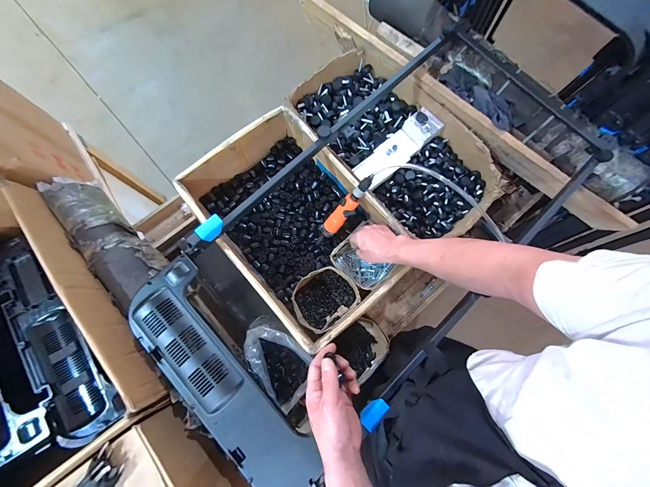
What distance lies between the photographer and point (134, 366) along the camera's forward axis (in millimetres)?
545

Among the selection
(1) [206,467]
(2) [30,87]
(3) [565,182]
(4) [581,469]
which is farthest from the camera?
(2) [30,87]

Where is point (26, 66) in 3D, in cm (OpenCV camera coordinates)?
(-172.7, -102.7, 160.3)

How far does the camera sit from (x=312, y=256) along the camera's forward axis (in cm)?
78.1

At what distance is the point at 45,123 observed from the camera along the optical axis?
797mm

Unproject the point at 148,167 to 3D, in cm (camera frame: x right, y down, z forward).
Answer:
(-100.2, -43.2, 157.6)

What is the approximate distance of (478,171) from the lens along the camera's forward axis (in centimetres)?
79.1

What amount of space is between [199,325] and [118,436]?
9.09 inches

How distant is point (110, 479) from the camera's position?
463 millimetres

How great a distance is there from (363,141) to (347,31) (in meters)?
0.32

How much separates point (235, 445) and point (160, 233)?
64.0cm

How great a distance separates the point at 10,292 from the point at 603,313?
102.3 cm

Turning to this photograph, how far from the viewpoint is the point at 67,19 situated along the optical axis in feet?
5.92

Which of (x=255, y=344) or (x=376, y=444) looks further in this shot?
(x=255, y=344)

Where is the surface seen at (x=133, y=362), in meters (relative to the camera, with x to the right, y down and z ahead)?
(-0.380, 0.236, 0.550)

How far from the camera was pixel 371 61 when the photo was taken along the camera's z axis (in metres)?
0.83

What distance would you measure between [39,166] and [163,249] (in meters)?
0.32

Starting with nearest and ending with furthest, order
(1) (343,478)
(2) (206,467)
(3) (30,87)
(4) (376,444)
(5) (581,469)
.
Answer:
(5) (581,469) < (1) (343,478) < (4) (376,444) < (2) (206,467) < (3) (30,87)

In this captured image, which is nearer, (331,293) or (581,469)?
(581,469)

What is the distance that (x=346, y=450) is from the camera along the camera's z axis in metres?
0.41

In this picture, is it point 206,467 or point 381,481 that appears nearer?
point 381,481

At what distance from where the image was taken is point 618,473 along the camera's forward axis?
18.3 centimetres

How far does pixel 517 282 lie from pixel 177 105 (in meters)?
1.91
